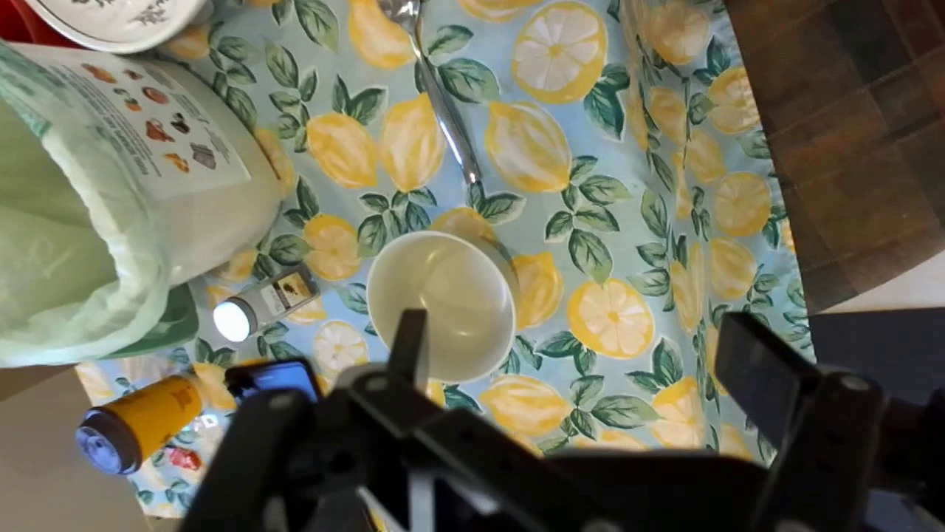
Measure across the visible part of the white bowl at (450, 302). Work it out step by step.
Actual size ≈ 14.2 cm
Edges: (378, 255), (508, 351)
Size in the image = √((508 − 378)² + (351 − 255)²) = 162 px
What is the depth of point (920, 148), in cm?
60.7
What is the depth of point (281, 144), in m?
0.56
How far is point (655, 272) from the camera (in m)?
0.46
